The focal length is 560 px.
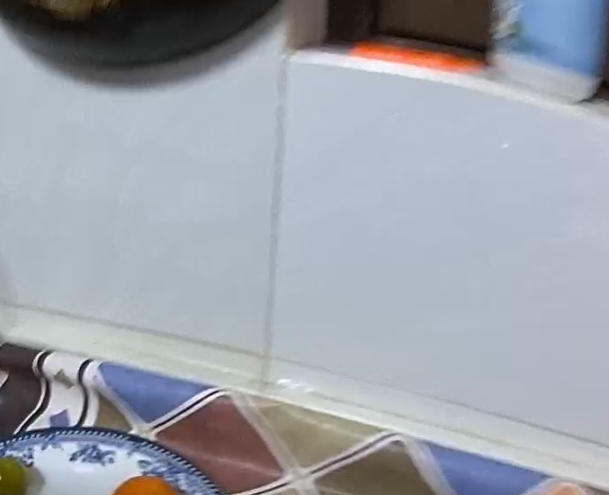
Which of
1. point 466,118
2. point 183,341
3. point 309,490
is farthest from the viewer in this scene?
point 183,341

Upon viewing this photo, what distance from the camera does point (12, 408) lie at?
351 mm

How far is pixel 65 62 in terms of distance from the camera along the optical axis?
0.992 ft

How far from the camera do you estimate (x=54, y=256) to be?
0.357m

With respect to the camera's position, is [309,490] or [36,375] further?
[36,375]

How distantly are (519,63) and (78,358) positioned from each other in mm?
325

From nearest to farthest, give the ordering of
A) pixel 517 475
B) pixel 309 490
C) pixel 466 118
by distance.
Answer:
1. pixel 466 118
2. pixel 517 475
3. pixel 309 490

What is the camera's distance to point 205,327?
0.348m

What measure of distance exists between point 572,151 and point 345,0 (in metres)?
0.157

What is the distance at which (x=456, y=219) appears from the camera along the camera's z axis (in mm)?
284

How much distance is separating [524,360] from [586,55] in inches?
6.80

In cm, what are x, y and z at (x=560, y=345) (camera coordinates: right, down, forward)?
(14.6, 4.6, 28.9)

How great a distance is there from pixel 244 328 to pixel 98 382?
0.104 meters

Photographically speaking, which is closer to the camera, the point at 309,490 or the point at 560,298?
the point at 560,298

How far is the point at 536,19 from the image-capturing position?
0.246m

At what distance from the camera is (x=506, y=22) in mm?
259

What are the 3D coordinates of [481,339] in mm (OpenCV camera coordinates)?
(101, 47, 302)

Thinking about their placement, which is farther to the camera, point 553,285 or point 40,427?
point 40,427

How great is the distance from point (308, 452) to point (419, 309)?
109 millimetres

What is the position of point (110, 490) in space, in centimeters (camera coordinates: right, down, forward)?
(-11.4, 14.0, 28.8)

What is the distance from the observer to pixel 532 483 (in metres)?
0.286

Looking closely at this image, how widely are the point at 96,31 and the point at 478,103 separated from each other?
191 millimetres

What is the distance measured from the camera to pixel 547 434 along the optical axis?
30.8 centimetres
